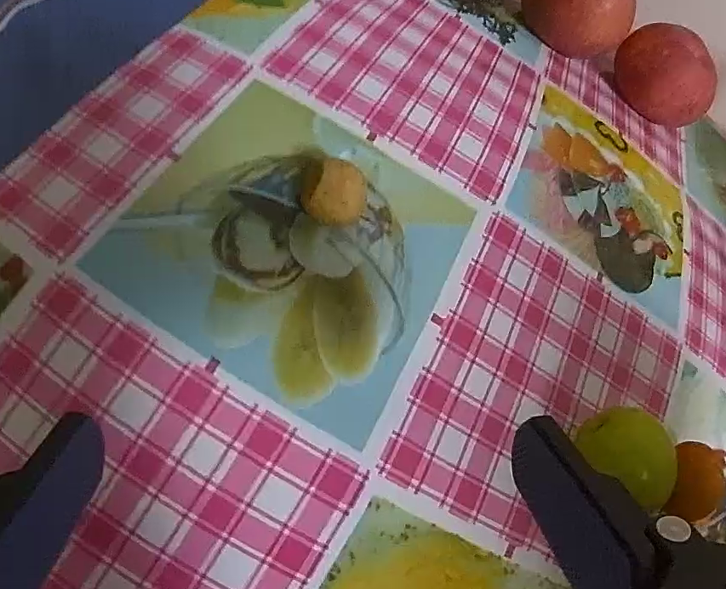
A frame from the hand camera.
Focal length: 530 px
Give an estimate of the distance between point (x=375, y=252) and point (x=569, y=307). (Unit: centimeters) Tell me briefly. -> About 9.0 cm.
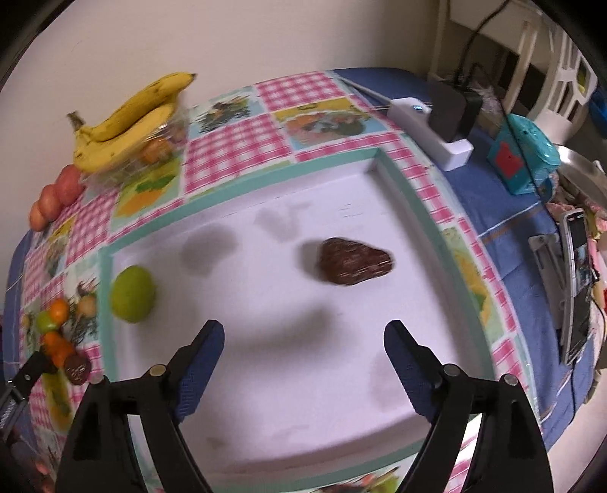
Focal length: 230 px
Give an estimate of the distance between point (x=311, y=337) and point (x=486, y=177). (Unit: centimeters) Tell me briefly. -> About 27.0 cm.
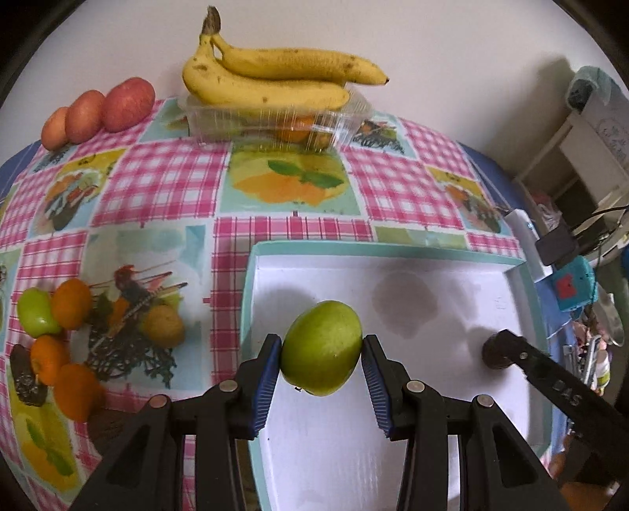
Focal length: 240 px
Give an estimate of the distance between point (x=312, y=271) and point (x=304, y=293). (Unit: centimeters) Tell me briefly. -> About 1.7 cm.
